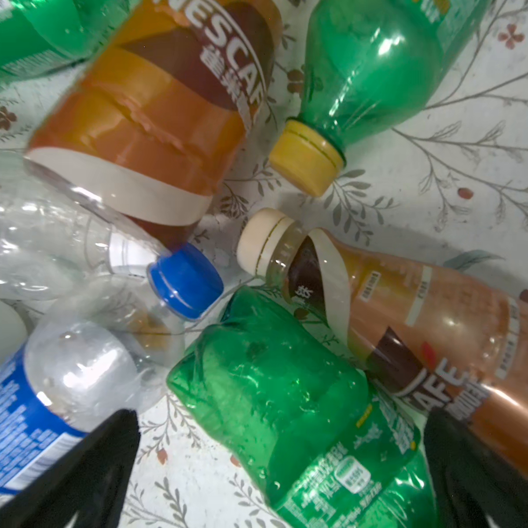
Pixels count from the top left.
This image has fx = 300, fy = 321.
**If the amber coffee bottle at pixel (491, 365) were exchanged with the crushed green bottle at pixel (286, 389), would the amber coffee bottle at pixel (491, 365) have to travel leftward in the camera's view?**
yes

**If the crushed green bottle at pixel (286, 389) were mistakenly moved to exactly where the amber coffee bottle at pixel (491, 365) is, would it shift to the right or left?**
right

